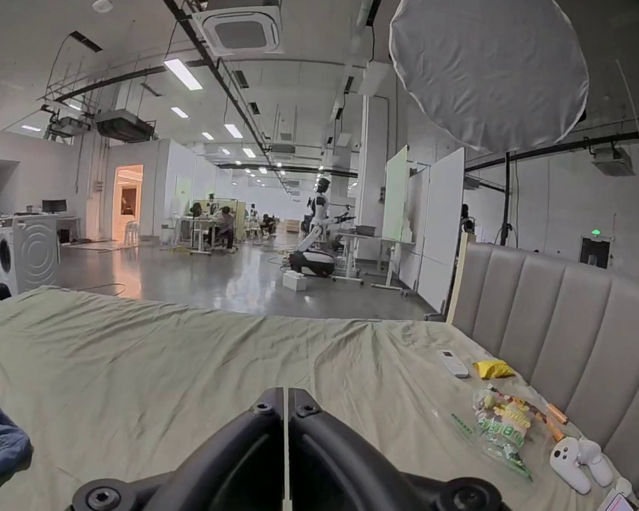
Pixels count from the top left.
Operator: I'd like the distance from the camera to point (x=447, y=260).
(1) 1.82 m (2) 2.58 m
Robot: 2
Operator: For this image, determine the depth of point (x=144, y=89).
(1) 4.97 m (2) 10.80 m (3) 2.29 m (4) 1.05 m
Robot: 1
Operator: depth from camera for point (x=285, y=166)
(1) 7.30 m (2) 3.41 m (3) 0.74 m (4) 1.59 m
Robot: 1
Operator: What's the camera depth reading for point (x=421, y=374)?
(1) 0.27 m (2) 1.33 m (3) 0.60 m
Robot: 3
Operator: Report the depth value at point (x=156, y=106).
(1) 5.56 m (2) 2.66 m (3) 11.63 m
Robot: 1
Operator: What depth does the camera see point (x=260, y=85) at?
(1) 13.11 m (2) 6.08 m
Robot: 2
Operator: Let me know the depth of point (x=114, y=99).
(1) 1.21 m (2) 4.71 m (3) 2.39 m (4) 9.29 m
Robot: 2
